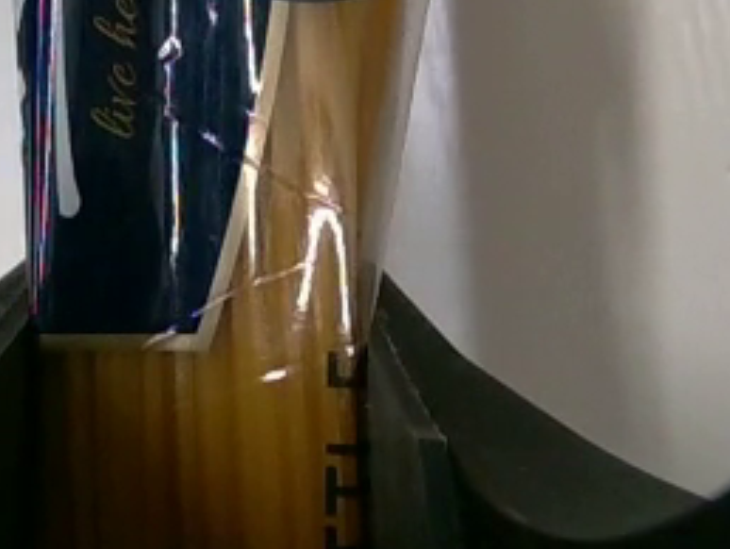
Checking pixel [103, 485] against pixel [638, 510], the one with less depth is pixel [638, 510].
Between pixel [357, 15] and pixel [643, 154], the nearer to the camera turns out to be pixel [357, 15].
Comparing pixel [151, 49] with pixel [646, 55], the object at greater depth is pixel [646, 55].
